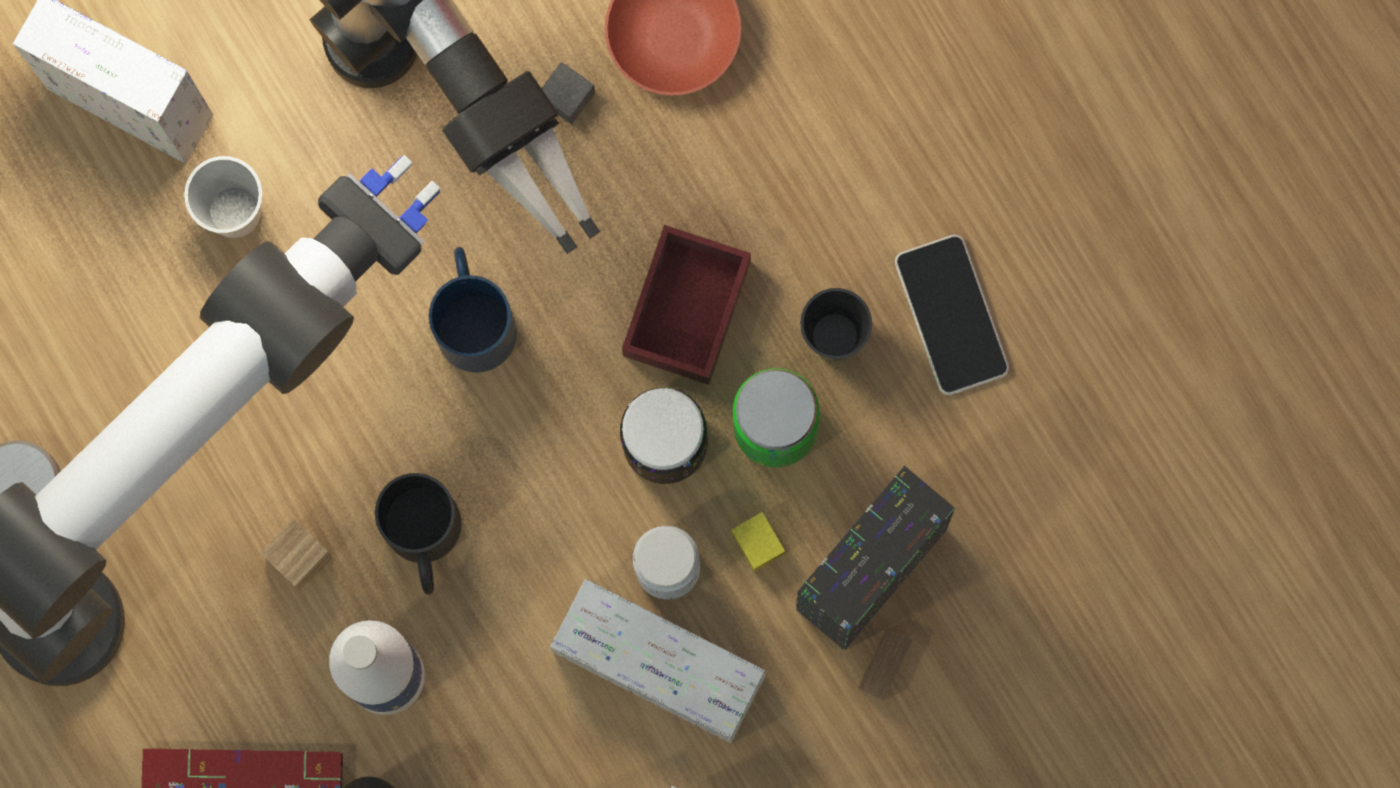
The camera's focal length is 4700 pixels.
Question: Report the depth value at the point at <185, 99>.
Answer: 4.49 metres

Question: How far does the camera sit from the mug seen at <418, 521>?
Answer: 4.59 metres

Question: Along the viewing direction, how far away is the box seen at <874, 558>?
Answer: 4.38 metres

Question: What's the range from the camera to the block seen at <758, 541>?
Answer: 4.55 metres

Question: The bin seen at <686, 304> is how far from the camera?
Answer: 4.61 metres

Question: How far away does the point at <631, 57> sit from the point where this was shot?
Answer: 4.63 metres

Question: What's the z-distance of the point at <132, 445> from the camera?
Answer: 4.22 metres

